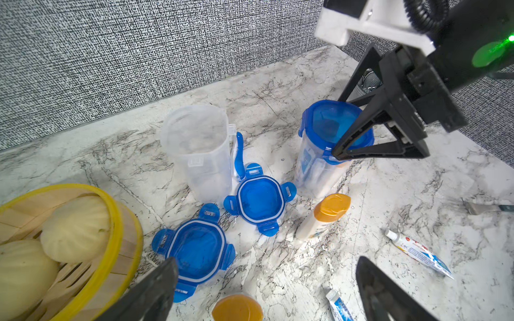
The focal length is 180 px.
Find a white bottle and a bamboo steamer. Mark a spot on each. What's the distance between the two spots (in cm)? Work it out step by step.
White bottle: at (331, 209), depth ~ 19.5 cm
Bamboo steamer: at (90, 284), depth ~ 18.5 cm
Difference in the image plane ~ 26.3 cm
Depth difference = 19.5 - 18.5 = 1.0 cm
Distance = sqrt(difference in the image plane**2 + depth difference**2) = sqrt(26.3**2 + 1.0**2) = 26.3 cm
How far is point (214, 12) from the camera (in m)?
0.407
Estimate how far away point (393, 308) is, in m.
0.067
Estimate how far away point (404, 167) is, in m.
0.382
